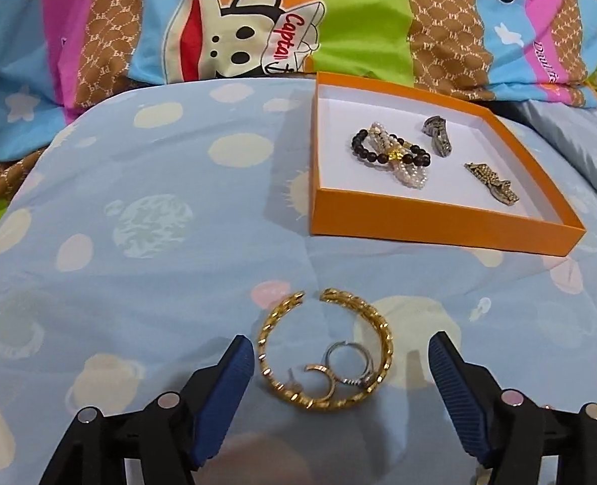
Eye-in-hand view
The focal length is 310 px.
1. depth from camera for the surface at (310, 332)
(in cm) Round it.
Somewhere near 14 cm.
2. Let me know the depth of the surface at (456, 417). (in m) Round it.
0.07 m, roughly.
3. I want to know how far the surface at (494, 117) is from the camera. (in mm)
Around 281 mm.
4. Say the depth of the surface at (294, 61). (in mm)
Depth: 352 mm.
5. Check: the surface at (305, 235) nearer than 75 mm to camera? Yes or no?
No.
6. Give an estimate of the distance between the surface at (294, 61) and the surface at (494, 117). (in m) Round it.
Around 0.25 m, point to point.
